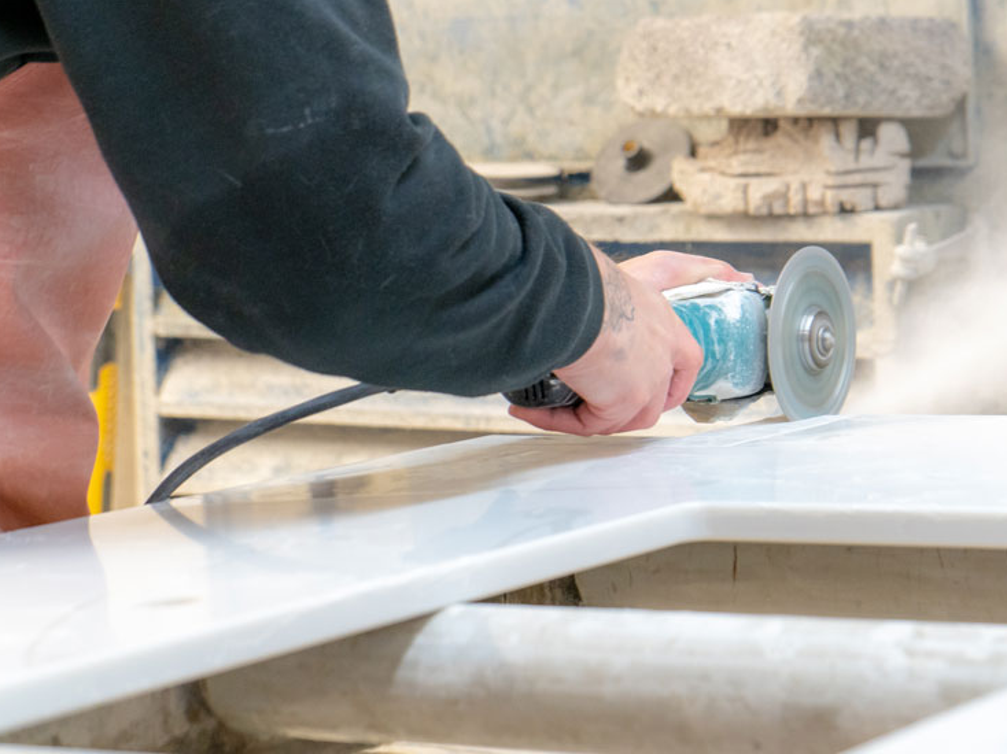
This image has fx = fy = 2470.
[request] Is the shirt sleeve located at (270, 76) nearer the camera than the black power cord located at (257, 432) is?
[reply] yes
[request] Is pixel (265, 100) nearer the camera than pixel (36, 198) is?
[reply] yes
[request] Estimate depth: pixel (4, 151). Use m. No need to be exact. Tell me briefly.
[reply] About 1.7 m.
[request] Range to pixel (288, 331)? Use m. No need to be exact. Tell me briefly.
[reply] The camera is 1.6 m from pixel (288, 331).
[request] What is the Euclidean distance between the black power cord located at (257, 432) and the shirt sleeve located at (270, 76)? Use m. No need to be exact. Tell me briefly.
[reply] Around 0.6 m, point to point.
